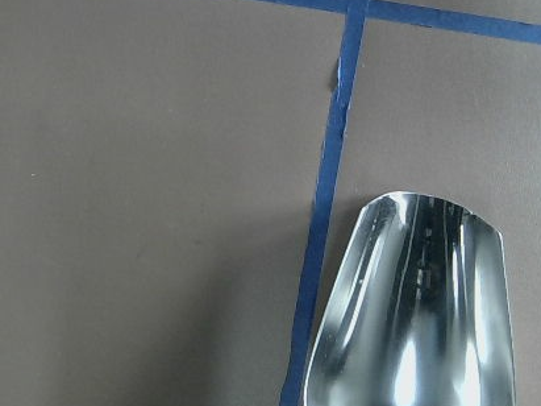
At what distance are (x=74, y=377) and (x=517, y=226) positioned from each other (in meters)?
0.250

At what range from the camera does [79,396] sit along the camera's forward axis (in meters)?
0.334

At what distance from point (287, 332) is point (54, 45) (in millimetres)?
200

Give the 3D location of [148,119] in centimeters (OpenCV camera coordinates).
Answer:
(-6.6, -4.5, 32.6)

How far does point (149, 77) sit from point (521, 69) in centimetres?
19.8

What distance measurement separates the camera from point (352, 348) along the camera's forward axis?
30.8 cm

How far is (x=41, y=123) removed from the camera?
328 millimetres

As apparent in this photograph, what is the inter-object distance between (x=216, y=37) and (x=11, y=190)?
14.0cm

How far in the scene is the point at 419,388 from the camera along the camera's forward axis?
1.004ft

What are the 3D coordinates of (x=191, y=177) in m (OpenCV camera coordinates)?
(-0.043, -0.014, 0.327)

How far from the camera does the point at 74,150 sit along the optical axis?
1.076 ft

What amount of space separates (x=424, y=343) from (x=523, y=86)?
0.468 feet

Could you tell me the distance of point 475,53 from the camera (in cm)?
32.0

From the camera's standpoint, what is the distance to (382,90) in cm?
32.2

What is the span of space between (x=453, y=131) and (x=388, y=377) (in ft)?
0.428

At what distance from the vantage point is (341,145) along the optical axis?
0.324m

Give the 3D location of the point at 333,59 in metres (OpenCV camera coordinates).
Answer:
(0.034, -0.076, 0.322)

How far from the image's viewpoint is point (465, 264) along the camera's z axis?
1.016ft
